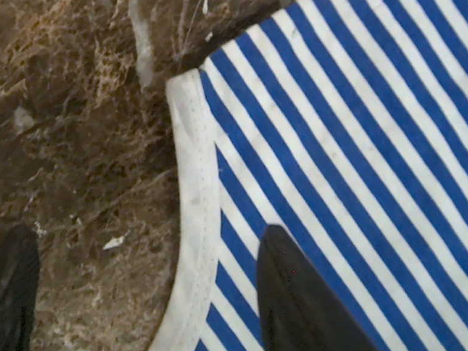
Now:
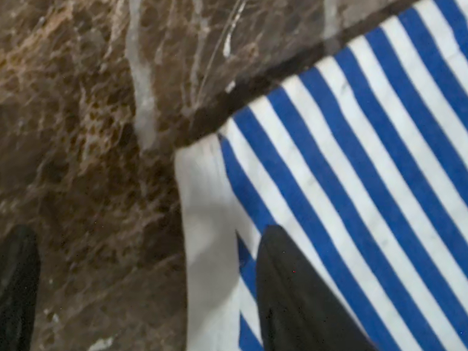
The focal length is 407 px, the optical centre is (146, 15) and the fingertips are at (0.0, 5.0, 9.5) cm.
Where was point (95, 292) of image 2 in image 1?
[109, 199]
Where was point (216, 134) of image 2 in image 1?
[197, 69]
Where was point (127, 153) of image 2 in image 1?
[132, 90]
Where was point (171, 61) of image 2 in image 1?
[163, 18]
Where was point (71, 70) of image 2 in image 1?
[87, 27]
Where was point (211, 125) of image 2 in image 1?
[194, 64]
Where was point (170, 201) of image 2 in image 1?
[165, 126]
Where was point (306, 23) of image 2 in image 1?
out of view
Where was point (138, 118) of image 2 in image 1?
[139, 62]
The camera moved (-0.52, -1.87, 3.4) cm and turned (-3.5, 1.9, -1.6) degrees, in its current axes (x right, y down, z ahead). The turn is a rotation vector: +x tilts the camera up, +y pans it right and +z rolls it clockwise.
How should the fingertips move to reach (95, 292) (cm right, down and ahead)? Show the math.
Same point in image 1: (109, 199)
Lens distortion: small
Without the rotation = (109, 199) rotated by (3.5, -1.9, 1.6) degrees = (92, 169)
Disparity in y = 169 - 292 = -123 px
Pixels from centre = 169 - 15 = 154 px
Depth = (focal length * move down - pixels from centre * move ahead) / disparity = (407 * (-1.87) - 154 * 3.4) / (-123) = (-761.09 - 523.6) / (-123) = -1284.69 / (-123) = 10.4 cm
Right of the camera ~ -1.3 cm
Down from the camera ~ 6.6 cm
From the fingertips = (right, down, depth) - fingertips = (-1.3, 6.6, 10.4) - (0.0, 5.0, 9.5) = (-1.3, 1.6, 0.9) cm
Between the fingers? no
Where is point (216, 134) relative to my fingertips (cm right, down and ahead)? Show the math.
Same point in image 1: (197, 69)
Lens distortion: small
Without the rotation = (197, 69) rotated by (3.5, -1.9, 1.6) degrees = (182, 45)
Disparity in y = 45 - 134 = -89 px
Pixels from centre = 45 - 15 = 30 px
Depth = (focal length * move down - pixels from centre * move ahead) / disparity = (407 * (-1.87) - 30 * 3.4) / (-89) = (-761.09 - 102) / (-89) = -863.09 / (-89) = 9.7 cm
Right of the camera = (x - centre x) * depth / focal length = (216 - 146) * 9.7 / 407 = 1.7 cm
Down from the camera = (y - centre y) * depth / focal length = (134 - 15) * 9.7 / 407 = 2.8 cm
From the fingertips = (right, down, depth) - fingertips = (1.7, 2.8, 9.7) - (0.0, 5.0, 9.5) = (1.7, -2.2, 0.2) cm
Between the fingers? no
